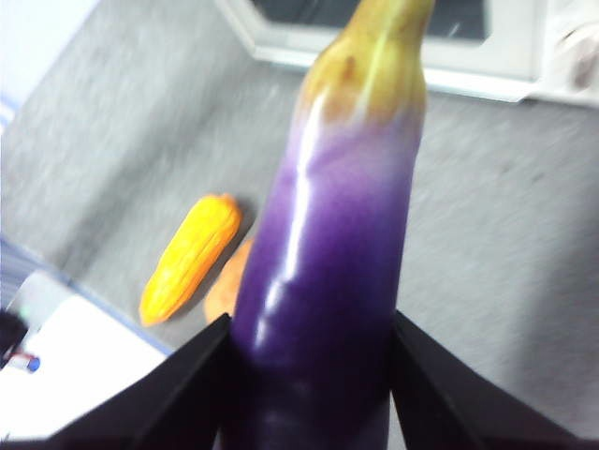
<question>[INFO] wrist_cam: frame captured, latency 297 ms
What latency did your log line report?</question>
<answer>297 ms</answer>
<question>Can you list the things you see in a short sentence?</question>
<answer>I see a purple and yellow eggplant, a long yellow-orange item, a rounded orange-brown item and black gripper fingers on a grey surface.</answer>
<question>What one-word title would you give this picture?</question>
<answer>Eggplant</answer>
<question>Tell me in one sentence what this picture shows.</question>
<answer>My black gripper is around a shiny purple eggplant with a yellowish top, above a grey surface where two other food-like items lie.</answer>
<question>Where along the depth axis is the point located at (x=505, y=56), counting from the camera in mm? Answer in a sentence.</question>
<answer>From the viewpoint of this photo, the point located at (x=505, y=56) is 308 mm away.</answer>
